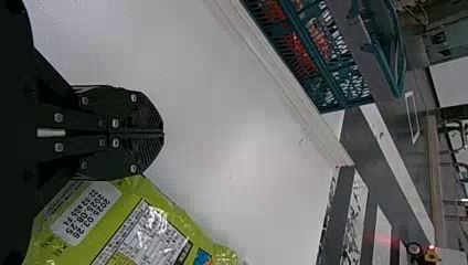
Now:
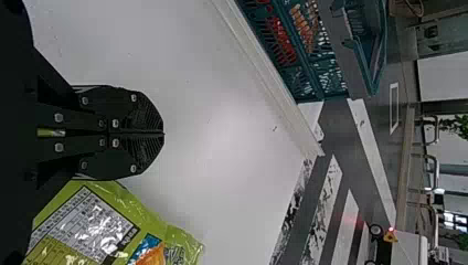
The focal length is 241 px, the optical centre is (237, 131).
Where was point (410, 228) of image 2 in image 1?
[452, 244]
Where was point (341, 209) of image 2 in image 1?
[372, 227]
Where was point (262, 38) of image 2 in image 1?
[280, 53]
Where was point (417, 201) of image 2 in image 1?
[456, 214]
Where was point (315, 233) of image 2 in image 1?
[347, 255]
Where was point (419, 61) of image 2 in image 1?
[431, 67]
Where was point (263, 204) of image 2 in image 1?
[298, 219]
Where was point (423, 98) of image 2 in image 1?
[442, 104]
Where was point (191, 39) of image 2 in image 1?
[216, 59]
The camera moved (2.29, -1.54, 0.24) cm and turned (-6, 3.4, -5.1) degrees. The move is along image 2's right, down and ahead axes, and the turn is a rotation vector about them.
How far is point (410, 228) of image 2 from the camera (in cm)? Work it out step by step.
In image 1: (452, 244)
Lens distortion: small
Corrected for the turn = (452, 244) rotated by (6, -3.4, 5.1) degrees = (410, 226)
Disparity in y = 226 - 228 = -2 px, too small to triangulate
Estimated depth ≈ 637.2 cm
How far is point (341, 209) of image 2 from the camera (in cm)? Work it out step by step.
In image 1: (372, 227)
Lens distortion: small
Corrected for the turn = (372, 227) rotated by (6, -3.4, 5.1) degrees = (342, 207)
Disparity in y = 207 - 209 = -2 px, too small to triangulate
Estimated depth ≈ 286.0 cm
